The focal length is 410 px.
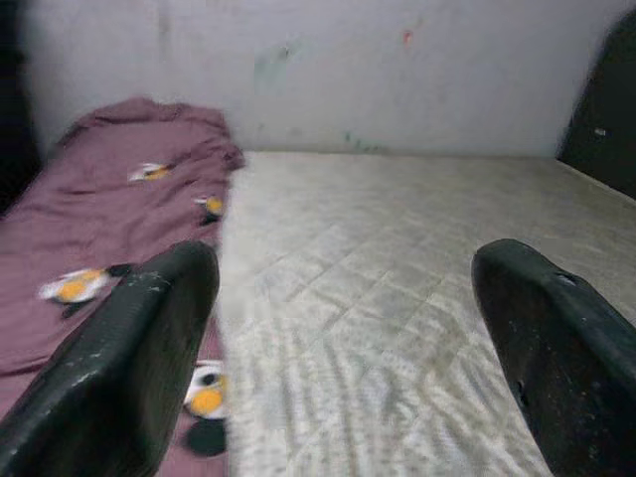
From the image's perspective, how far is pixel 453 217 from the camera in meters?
1.025

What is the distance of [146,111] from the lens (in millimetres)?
1143

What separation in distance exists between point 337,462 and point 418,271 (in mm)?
428

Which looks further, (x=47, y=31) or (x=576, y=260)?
(x=47, y=31)

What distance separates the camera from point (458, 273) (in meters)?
0.810

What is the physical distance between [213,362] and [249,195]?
0.551 meters

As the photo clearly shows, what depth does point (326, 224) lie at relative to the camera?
0.934 metres

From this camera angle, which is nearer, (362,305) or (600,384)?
(600,384)

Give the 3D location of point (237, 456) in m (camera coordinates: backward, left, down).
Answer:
(-0.461, 0.098, 0.252)

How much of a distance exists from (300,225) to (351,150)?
56.7 centimetres

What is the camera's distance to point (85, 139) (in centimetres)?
105.3

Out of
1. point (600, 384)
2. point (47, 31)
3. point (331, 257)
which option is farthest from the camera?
point (47, 31)

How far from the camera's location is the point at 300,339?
0.623 m

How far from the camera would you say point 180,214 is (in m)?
0.841

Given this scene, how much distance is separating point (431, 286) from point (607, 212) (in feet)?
2.447

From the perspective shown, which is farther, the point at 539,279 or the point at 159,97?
the point at 159,97

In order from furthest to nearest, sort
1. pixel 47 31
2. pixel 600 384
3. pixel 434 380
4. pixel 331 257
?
pixel 47 31, pixel 331 257, pixel 434 380, pixel 600 384

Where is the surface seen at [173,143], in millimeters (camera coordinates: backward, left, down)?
(-1085, 403, -254)

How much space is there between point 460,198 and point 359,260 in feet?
1.566

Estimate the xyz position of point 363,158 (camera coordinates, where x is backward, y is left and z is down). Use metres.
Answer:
(-1.337, -0.135, -0.262)

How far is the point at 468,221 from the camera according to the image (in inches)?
40.01

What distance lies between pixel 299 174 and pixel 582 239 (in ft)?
2.485

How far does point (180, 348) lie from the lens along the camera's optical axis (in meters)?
0.080
